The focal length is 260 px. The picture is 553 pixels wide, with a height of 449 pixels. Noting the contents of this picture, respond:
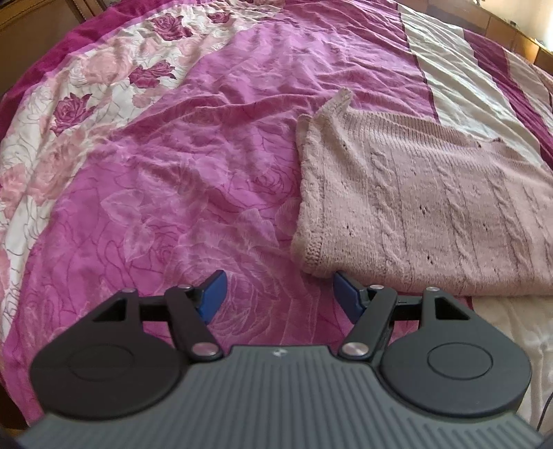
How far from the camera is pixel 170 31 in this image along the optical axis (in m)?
0.48

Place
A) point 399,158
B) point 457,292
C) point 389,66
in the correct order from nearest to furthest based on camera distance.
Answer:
point 457,292 < point 399,158 < point 389,66

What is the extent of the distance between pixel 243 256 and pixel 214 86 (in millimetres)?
278

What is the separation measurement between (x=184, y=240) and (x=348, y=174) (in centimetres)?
15.8

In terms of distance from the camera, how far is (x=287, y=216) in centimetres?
21.1

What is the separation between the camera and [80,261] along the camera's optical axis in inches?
6.69

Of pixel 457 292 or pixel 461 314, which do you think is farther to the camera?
pixel 457 292

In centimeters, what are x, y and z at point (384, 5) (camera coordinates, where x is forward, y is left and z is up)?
(70.4, -41.5, 81.9)

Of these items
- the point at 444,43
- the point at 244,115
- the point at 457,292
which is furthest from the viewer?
the point at 444,43

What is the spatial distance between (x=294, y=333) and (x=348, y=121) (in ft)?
0.78

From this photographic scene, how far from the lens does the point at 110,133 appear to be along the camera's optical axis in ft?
0.91

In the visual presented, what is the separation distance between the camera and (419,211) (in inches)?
8.32

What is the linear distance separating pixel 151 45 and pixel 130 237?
1.581 feet

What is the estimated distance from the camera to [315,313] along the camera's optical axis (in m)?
0.16

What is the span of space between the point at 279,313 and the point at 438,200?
18.4cm

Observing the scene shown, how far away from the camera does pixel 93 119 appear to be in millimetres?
282

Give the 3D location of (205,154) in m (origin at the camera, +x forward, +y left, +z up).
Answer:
(0.264, 0.080, 0.061)

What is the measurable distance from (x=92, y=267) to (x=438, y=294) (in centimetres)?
23.6

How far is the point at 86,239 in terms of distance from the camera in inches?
7.26

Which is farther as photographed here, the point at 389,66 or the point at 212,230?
the point at 389,66

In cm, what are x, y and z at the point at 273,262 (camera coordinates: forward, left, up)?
(18.6, 0.5, -3.7)

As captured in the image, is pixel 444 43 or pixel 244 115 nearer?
pixel 244 115

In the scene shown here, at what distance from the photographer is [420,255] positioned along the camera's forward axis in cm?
18.4
